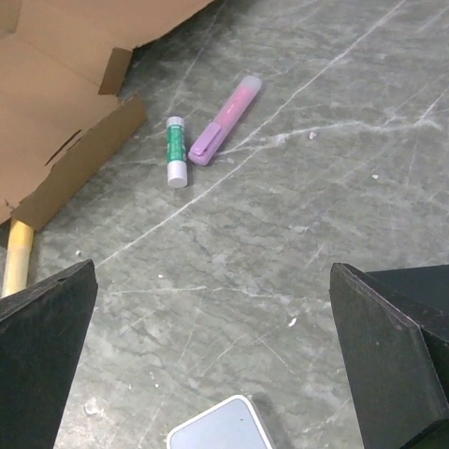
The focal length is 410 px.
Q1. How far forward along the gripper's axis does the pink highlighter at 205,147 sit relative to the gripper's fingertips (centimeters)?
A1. 24.3 centimeters

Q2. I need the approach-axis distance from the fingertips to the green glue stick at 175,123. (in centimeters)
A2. 27.9 centimeters

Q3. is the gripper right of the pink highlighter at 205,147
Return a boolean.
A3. true

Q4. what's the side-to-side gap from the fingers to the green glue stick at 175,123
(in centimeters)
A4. left: 5.2 centimeters

